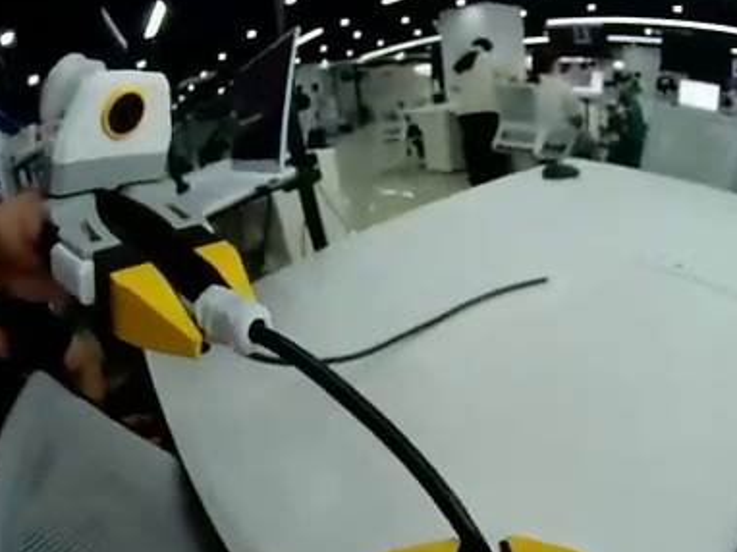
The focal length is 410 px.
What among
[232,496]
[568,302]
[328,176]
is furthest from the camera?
[328,176]

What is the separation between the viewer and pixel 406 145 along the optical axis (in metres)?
4.679

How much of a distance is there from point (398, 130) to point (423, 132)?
2.155 ft

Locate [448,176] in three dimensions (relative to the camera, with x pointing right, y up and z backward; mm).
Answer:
(796, 1054, -4151)

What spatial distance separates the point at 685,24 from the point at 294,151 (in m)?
5.316

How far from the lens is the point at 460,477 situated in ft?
0.829

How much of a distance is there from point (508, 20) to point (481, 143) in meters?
2.959

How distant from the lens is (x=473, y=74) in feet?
10.316

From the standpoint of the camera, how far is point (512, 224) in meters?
0.662

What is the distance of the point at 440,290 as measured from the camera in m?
0.498

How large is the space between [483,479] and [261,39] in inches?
226.09

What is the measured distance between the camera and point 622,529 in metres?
0.177

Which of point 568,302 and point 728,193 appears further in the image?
point 728,193

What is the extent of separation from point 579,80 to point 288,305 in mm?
3673

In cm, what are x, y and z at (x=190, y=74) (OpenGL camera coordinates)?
(-254.1, 275.0, -468.7)

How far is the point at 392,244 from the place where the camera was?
0.674 meters

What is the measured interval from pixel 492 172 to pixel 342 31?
3580mm

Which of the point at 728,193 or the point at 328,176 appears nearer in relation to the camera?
the point at 728,193

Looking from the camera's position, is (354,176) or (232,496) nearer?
(232,496)

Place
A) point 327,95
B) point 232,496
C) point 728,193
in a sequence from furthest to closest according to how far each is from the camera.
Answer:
1. point 327,95
2. point 728,193
3. point 232,496

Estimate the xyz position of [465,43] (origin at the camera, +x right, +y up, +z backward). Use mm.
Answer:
(1126, 3291, -4940)

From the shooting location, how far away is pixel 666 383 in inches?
10.78

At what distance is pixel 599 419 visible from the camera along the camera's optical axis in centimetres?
26.3
